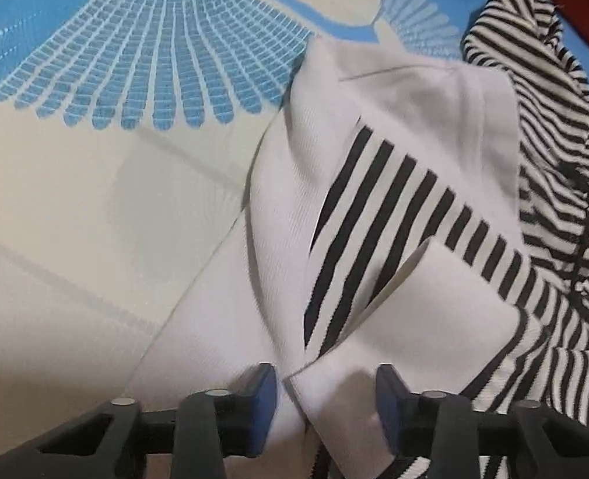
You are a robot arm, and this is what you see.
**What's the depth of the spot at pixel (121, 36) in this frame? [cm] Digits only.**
21.0

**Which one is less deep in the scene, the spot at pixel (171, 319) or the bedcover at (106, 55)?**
spot at pixel (171, 319)

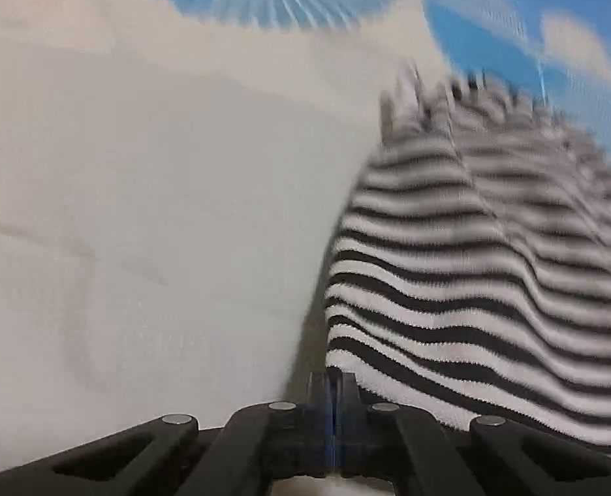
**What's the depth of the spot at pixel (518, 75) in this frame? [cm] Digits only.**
34.9

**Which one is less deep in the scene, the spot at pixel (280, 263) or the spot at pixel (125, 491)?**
spot at pixel (125, 491)

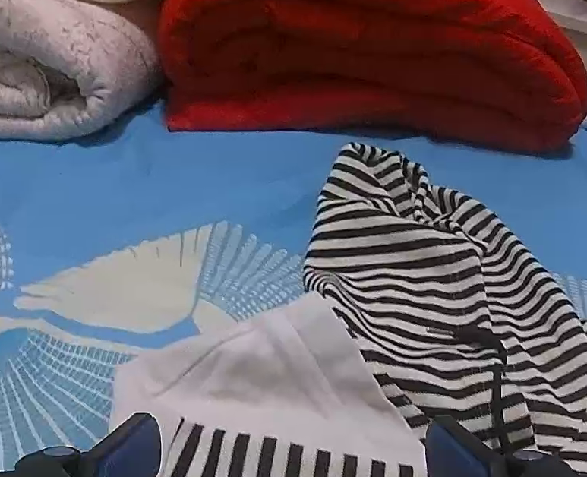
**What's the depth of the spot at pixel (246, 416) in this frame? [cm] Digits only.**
32.4

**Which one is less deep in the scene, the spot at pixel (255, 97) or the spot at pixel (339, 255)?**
spot at pixel (339, 255)

